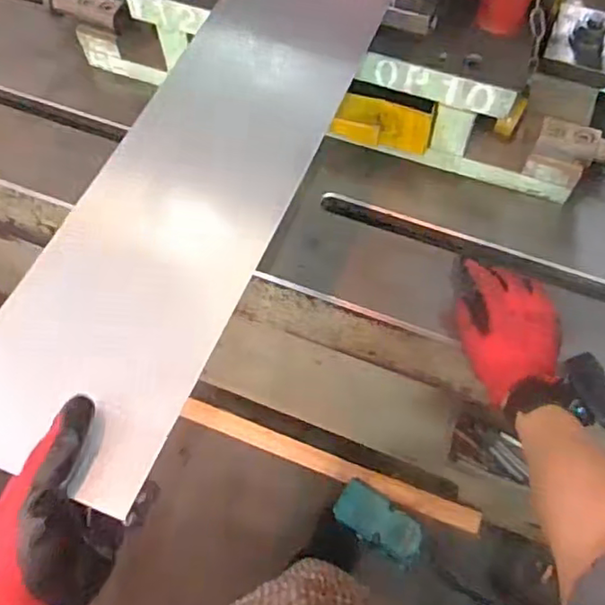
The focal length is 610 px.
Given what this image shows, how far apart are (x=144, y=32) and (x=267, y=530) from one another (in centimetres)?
102.4

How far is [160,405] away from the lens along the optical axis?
39.1cm

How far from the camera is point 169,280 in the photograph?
435 millimetres

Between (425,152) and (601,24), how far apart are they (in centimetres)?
24.3

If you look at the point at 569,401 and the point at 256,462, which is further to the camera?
the point at 256,462

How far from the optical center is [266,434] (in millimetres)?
1371

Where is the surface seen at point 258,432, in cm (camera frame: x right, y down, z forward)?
(-10.0, 29.1, 137.1)

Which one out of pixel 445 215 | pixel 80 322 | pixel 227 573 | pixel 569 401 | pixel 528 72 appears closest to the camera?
pixel 80 322

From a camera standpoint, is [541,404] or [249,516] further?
[249,516]

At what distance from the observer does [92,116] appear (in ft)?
2.692

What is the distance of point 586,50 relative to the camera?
695 mm

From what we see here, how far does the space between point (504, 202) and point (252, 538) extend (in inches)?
37.48

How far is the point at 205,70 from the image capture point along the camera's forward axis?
51.0cm

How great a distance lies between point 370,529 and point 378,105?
2.974ft

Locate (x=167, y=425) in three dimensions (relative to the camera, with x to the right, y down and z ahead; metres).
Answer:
(-0.085, 0.077, 0.386)

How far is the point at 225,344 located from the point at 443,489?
569mm

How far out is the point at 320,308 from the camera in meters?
0.680

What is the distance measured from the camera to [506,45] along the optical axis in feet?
2.027

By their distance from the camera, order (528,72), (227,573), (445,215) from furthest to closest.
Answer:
(227,573) → (445,215) → (528,72)

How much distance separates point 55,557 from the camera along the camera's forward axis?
1.121 ft

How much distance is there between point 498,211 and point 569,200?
0.081m

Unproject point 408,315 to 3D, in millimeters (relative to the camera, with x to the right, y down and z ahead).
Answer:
(116, 14, 663)

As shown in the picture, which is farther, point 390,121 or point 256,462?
point 256,462
